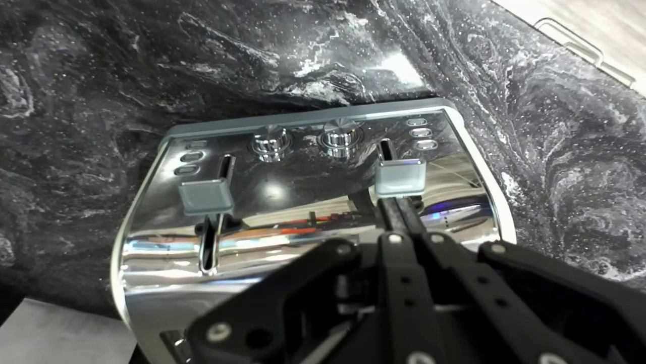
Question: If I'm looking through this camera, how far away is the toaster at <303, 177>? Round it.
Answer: Looks like 27 centimeters.

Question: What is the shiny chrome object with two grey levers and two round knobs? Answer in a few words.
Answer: A toaster

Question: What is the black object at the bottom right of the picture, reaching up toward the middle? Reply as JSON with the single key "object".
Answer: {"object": "gripper"}

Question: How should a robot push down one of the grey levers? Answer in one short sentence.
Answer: Press straight down on the top of the lever, along its slot, with steady, gentle force.

